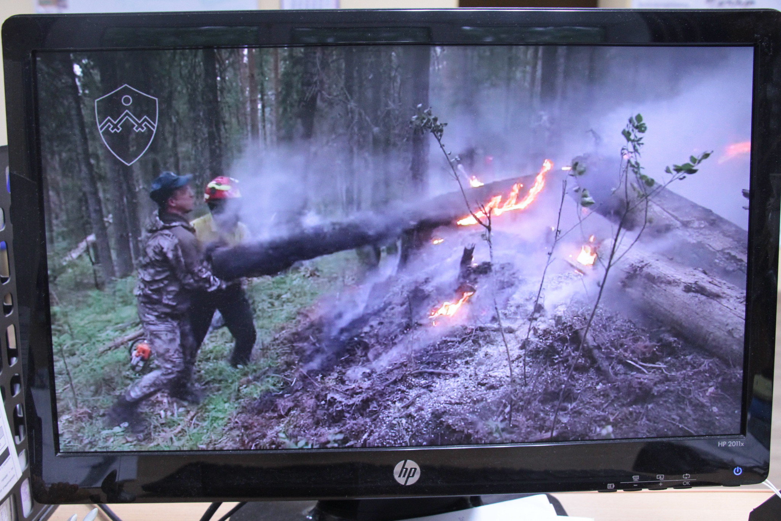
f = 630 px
The camera's distance to the monitor screen comes out to 0.40m.
The distance separating the point at (216, 283) and the monitor screen at (395, 246) is roughly 0.12m.
The distance from the point at (600, 133) to the point at (629, 192) is 0.04m.
Measured from the camera, the point at (216, 283) is 0.40m away.
From the viewpoint of this photo, the point at (629, 192) is 0.40m away.
The z-distance from the camera to the point at (392, 162) is 0.39m.
